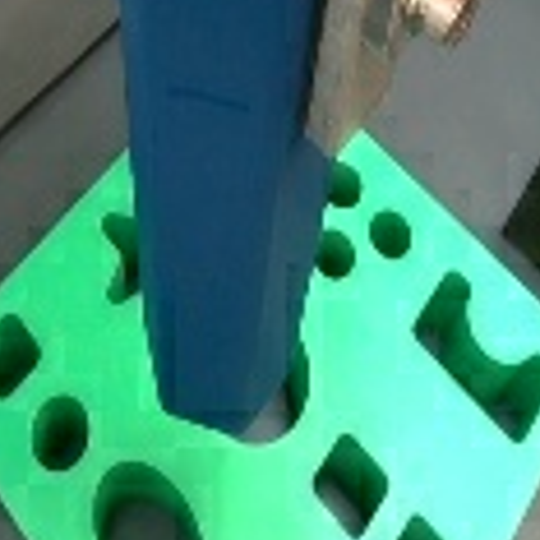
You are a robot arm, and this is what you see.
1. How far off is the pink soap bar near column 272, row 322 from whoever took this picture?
No pink soap bar in view.
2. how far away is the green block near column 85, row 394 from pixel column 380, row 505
About 5.5 inches.
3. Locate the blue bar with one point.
column 223, row 71
